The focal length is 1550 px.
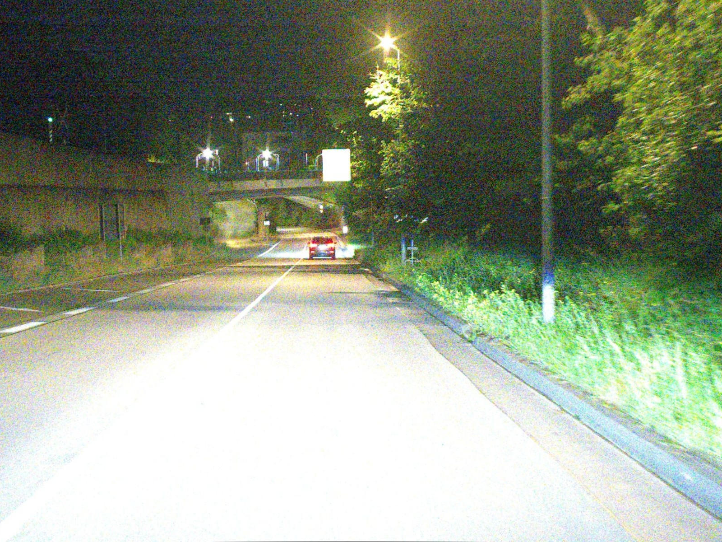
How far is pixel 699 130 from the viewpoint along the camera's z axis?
15.3 meters

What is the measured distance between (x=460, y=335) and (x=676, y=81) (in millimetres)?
9489

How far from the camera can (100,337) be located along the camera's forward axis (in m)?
23.0

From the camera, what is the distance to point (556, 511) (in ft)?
28.8

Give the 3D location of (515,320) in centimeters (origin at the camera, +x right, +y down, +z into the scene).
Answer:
(206, 65, 2066)

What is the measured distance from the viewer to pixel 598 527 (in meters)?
8.37

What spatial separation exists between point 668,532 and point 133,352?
12932 mm

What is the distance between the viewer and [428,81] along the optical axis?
4822 centimetres

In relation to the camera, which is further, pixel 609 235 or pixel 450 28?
pixel 450 28

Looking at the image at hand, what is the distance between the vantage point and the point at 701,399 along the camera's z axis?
1063 cm

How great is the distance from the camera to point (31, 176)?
61147mm

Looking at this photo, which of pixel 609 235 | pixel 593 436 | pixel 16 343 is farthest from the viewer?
pixel 609 235

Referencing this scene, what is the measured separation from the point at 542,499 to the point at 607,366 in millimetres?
4744

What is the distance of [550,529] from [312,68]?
2338 inches

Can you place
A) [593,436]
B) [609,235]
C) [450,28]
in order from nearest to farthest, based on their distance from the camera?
[593,436]
[609,235]
[450,28]

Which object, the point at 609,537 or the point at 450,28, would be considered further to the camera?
the point at 450,28

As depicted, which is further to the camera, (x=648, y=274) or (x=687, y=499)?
(x=648, y=274)

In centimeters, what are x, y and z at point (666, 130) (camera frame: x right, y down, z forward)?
(300, -137, 1520)

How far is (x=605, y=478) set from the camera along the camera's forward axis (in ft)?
33.1

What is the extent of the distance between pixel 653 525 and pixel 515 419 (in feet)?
15.5

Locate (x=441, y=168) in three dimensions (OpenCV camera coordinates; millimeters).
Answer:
(2305, -2908, 44313)

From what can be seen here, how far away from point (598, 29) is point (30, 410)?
50.3ft

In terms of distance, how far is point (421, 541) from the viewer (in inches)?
310
